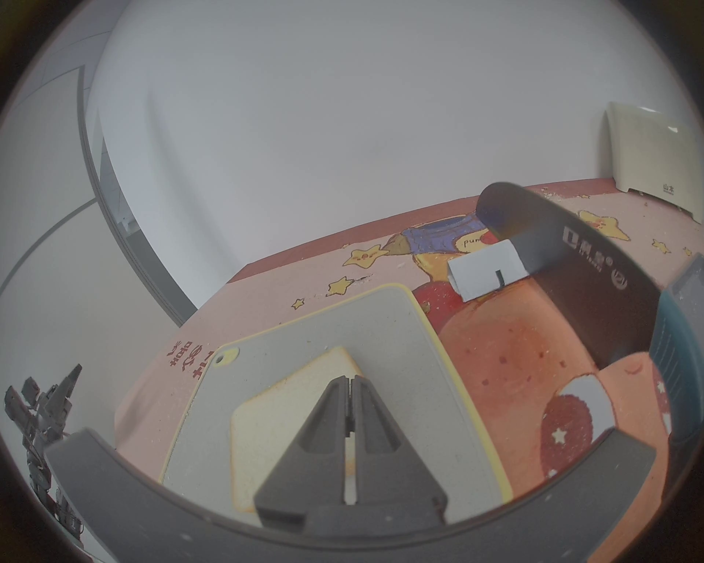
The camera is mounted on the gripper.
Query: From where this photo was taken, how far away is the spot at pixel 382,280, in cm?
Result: 20.6 cm
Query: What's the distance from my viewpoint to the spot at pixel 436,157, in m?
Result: 0.292 m
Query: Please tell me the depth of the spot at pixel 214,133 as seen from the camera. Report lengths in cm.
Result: 36.0 cm
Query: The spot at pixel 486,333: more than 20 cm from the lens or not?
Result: no
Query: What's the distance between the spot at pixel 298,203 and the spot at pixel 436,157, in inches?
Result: 12.5 in
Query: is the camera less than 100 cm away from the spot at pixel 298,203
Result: yes
